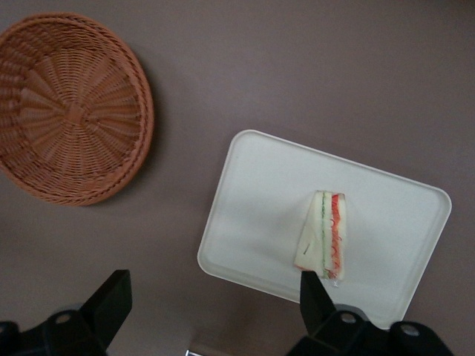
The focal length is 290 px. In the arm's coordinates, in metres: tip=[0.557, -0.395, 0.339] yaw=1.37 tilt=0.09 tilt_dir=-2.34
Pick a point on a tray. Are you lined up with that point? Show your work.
Tray: at (252, 222)
Spot straight below the gripper: (246, 189)
Offset right in the image ≈ 0.010 m
Offset up in the image ≈ -0.056 m
Image right, in the arm's axes = (cos(yaw), sin(yaw)) = (cos(1.37), sin(1.37)) = (0.199, 0.980)
Image up, in the arm's axes = (-sin(yaw), cos(yaw)) = (-0.980, 0.199)
Move = offset right × image right + offset up × image up = 0.010 × (0.199, 0.980) + (-0.056) × (-0.980, 0.199) = (0.057, -0.001) m
New position = tip + move = (0.557, -0.395) + (0.057, -0.001) = (0.614, -0.396) m
Distance to move = √(0.057² + (-0.001)²) = 0.057 m
Lined up (within 0.02 m)? 0.057 ≥ 0.02, so no
